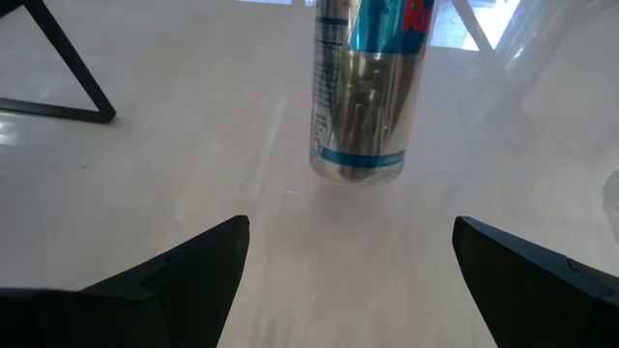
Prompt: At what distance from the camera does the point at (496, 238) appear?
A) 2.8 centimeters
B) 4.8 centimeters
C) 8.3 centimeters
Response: C)

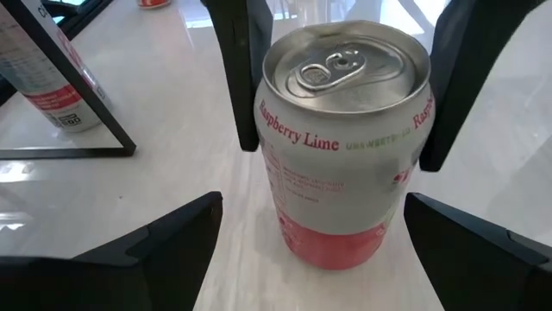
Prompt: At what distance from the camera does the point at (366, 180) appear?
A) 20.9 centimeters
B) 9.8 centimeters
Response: B)

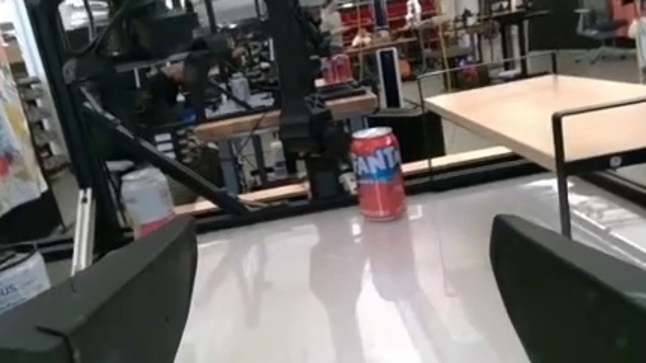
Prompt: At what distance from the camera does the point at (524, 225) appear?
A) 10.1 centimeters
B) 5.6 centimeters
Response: A)

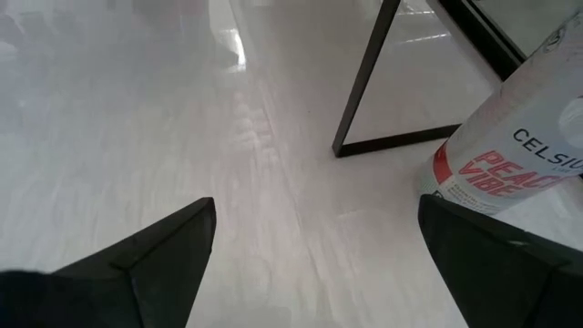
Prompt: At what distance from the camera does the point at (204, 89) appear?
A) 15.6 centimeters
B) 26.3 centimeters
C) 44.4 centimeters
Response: B)

